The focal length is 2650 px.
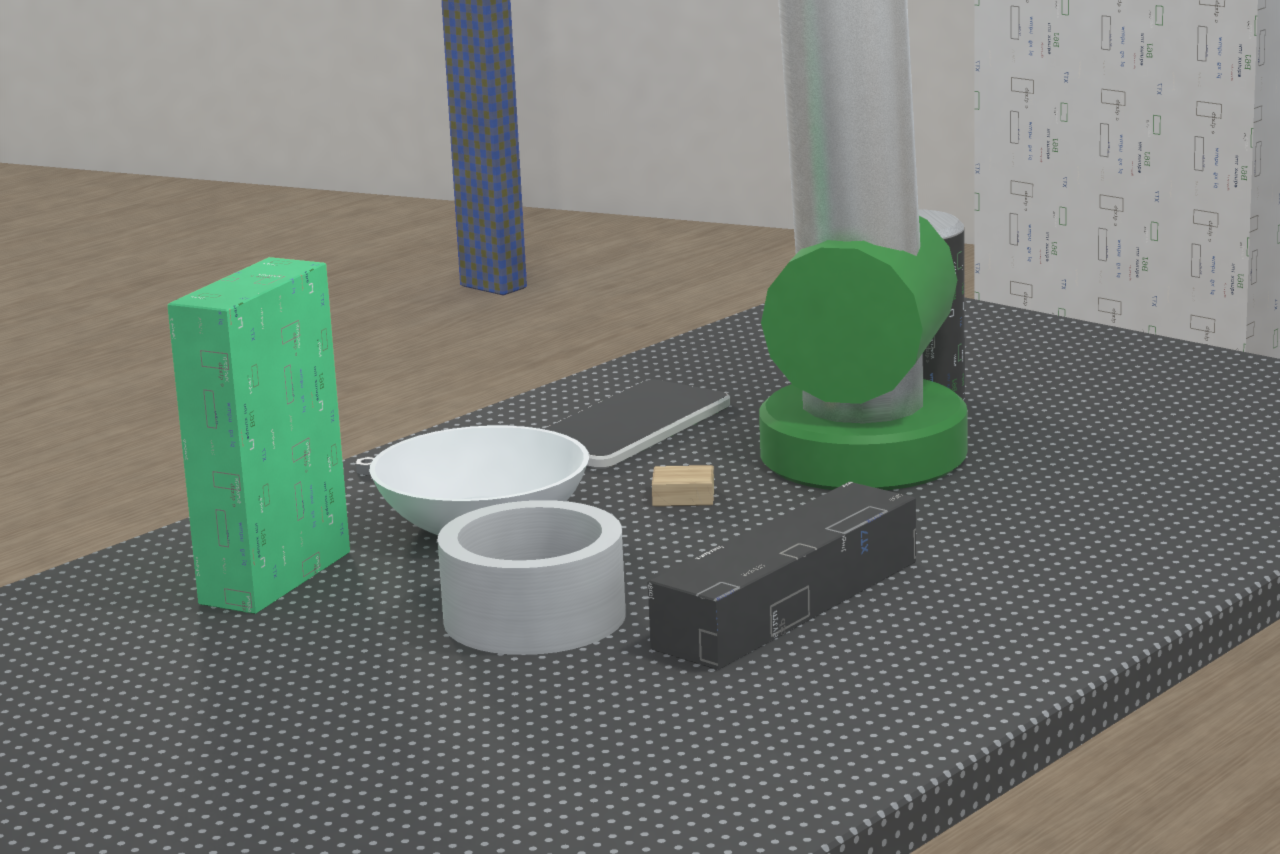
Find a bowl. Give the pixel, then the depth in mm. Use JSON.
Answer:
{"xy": [476, 471], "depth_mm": 1581}

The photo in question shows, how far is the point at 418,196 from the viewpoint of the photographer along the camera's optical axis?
18.065 ft

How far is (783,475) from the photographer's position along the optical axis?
158.4cm

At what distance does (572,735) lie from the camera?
4.166 ft

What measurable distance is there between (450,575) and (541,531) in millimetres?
78

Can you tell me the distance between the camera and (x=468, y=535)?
1.410 meters

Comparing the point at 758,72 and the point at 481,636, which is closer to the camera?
the point at 481,636

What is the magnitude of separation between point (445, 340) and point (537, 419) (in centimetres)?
285.1

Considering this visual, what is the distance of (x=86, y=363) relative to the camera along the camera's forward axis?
14.791 ft

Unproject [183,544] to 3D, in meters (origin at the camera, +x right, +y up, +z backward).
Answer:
(-0.263, -0.068, -1.529)

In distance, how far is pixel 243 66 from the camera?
5.598m

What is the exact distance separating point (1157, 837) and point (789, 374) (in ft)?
4.514

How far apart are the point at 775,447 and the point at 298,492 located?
0.986 ft

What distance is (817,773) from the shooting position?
4.007 feet

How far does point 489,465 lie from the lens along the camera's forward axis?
1.582 m

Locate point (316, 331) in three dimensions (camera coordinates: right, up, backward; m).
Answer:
(-0.177, 0.052, -1.449)

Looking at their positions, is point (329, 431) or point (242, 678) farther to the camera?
point (329, 431)

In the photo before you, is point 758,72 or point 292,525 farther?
point 758,72
